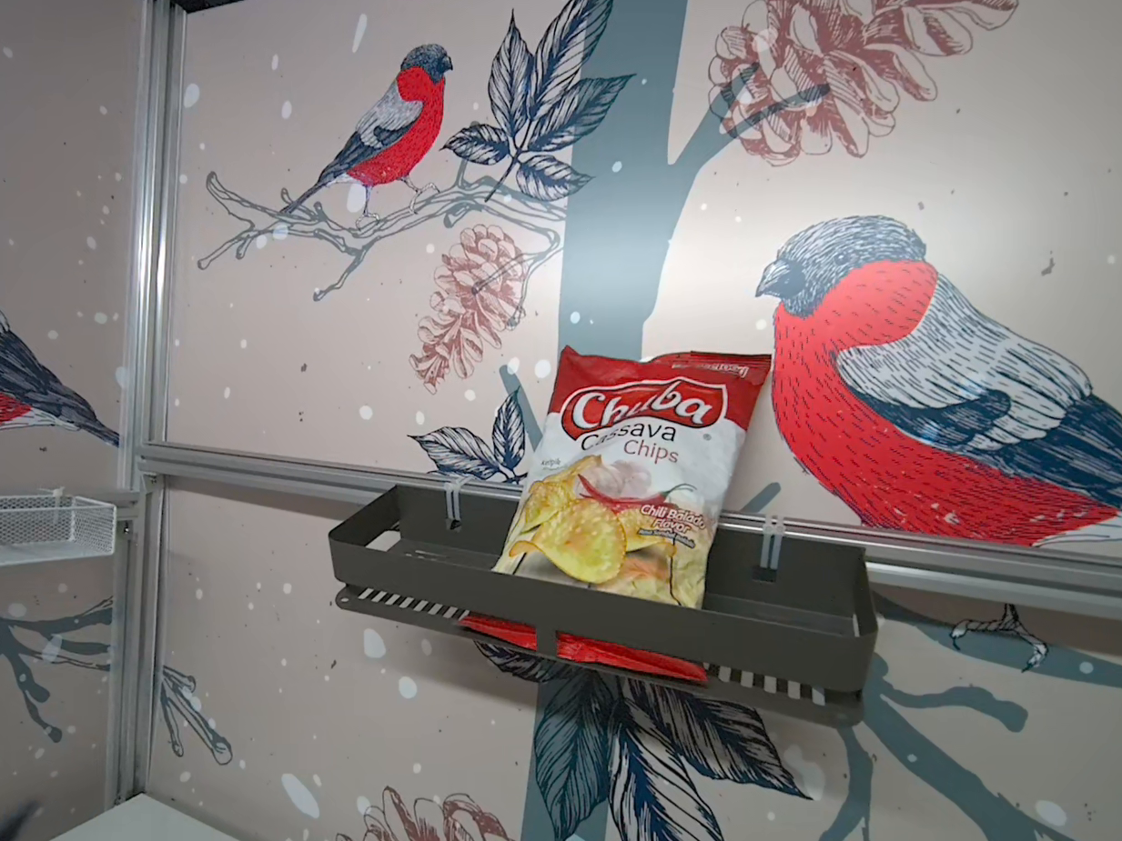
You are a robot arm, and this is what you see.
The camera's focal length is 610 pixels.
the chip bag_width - 158 mm
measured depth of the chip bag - 486 mm
